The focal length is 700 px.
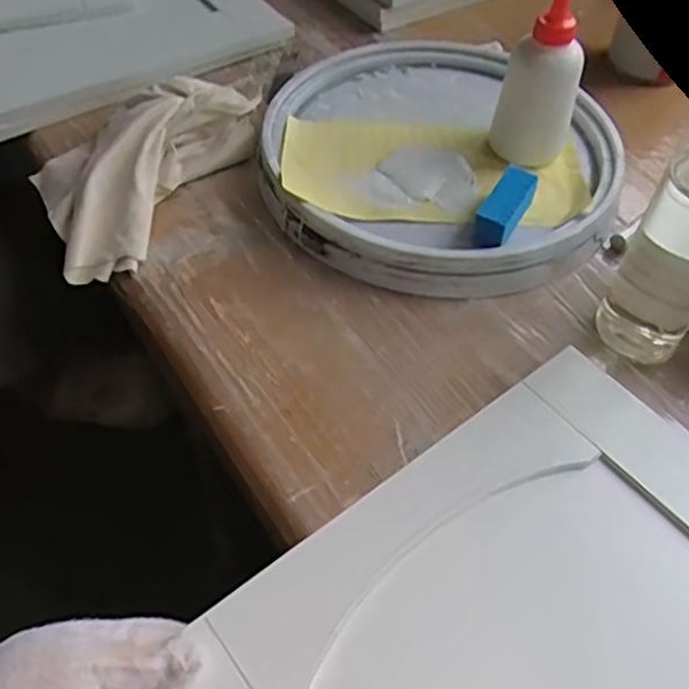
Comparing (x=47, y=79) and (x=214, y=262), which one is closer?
(x=214, y=262)

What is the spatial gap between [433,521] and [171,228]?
31.2cm

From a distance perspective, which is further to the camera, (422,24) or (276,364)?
(422,24)

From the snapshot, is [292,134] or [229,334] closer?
[229,334]

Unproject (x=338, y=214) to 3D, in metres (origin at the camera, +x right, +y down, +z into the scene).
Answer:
(-0.005, -0.097, 0.523)

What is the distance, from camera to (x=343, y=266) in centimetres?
51.3

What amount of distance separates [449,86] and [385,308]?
0.909ft

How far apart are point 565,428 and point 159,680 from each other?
10.41 inches

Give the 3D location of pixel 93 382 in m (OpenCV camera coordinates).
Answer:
(-0.364, 0.056, 1.017)

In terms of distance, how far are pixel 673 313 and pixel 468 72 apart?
347 millimetres

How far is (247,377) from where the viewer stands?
46.1cm

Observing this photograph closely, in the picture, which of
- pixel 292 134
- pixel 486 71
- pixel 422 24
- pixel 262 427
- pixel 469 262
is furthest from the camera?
pixel 422 24

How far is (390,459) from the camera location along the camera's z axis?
42.7 centimetres

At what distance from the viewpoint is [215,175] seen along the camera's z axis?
1.927 ft

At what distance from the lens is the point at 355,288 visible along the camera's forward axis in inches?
20.21

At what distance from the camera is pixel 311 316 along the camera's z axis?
49.5cm

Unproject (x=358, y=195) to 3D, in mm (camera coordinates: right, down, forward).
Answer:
(11, -116, 542)

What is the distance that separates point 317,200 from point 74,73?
0.344 meters

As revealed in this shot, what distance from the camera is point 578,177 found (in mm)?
565

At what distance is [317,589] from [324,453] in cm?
8.9

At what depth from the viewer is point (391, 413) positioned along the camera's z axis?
0.446 m

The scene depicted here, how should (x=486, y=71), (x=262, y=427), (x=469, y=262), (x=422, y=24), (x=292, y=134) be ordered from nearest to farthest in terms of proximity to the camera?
(x=262, y=427)
(x=469, y=262)
(x=292, y=134)
(x=486, y=71)
(x=422, y=24)

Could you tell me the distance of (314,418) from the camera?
0.444 meters
